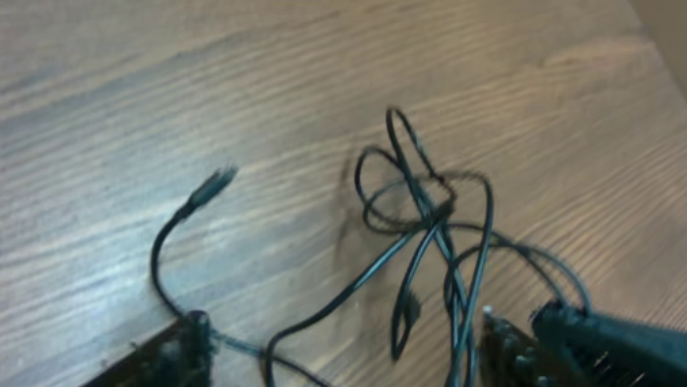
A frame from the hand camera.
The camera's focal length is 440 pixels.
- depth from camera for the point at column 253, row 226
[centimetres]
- Around 36 centimetres.
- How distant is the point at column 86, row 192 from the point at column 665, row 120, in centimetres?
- My estimate is 72 centimetres.
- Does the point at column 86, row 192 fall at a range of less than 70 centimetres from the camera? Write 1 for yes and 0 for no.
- 1
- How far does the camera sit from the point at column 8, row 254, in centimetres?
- The camera is 29 centimetres from the point at column 8, row 254.
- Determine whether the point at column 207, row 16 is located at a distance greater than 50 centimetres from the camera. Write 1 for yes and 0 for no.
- 0
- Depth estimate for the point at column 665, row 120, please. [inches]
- Its depth is about 24 inches.
